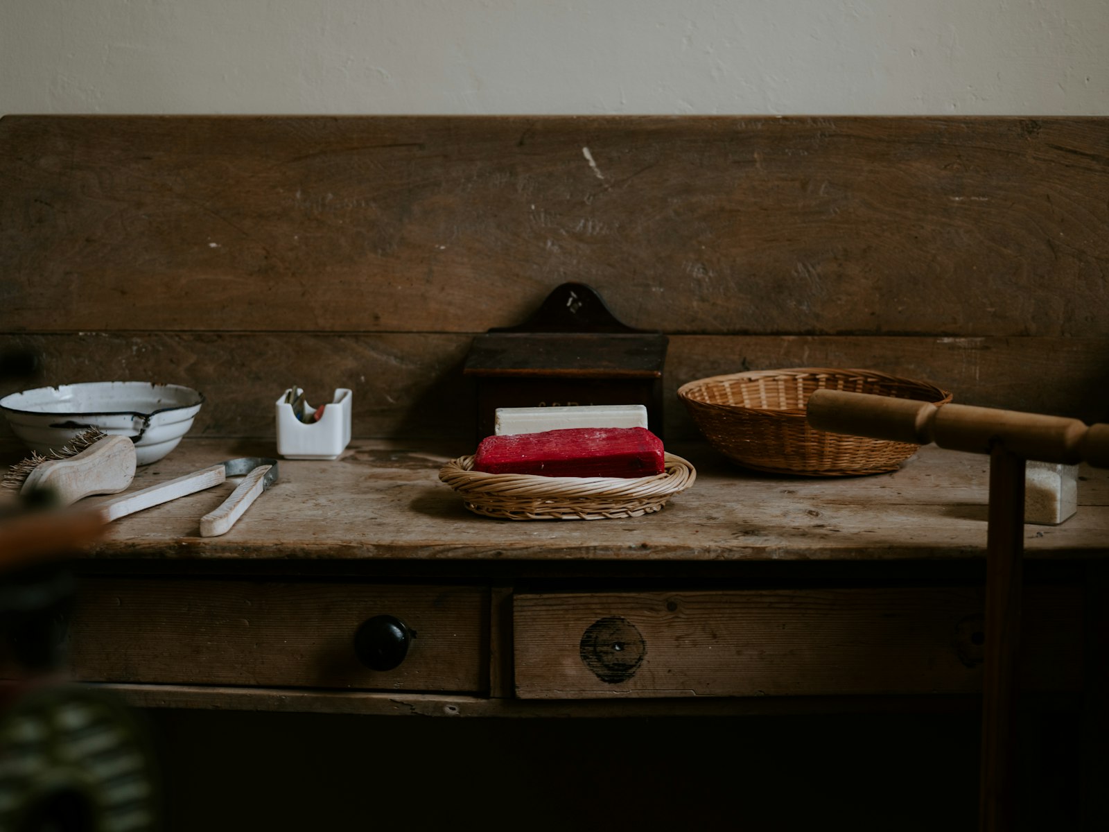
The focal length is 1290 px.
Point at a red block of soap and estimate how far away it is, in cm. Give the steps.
Location: (574, 454)
Opposite edges: (474, 456), (662, 452)
Size in pixels = sqrt((662 - 474)^2 + (456 - 452)^2) = 188 px
Actual size ≈ 18.3 cm
Depth = focal length * actual size / size in pixels = 1290 * 18.3 / 188 = 125.6 cm
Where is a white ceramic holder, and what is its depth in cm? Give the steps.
Location: (314, 432)
Opposite edges: (277, 442), (349, 419)
Size in pixels = sqrt((349 - 277)^2 + (442 - 419)^2) = 76 px
Actual size ≈ 8.7 cm
Depth = focal length * actual size / size in pixels = 1290 * 8.7 / 76 = 147.7 cm
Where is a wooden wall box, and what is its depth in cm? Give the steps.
Location: (568, 360)
Opposite edges: (466, 365), (665, 354)
Size in pixels = sqrt((665 - 466)^2 + (365 - 354)^2) = 199 px
Actual size ≈ 22.8 cm
Depth = focal length * actual size / size in pixels = 1290 * 22.8 / 199 = 147.8 cm
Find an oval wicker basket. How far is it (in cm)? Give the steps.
Location: (784, 427)
Opposite edges: (691, 414), (946, 403)
Size in pixels = sqrt((946 - 691)^2 + (414 - 403)^2) = 255 px
Actual size ≈ 27.4 cm
Depth = focal length * actual size / size in pixels = 1290 * 27.4 / 255 = 138.6 cm
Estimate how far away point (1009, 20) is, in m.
1.548
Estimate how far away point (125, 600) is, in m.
1.208
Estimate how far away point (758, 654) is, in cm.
118.1
